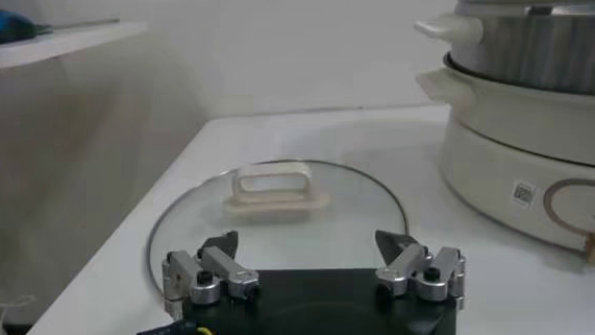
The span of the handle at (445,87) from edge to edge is 3 cm.
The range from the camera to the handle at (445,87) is 35 cm.
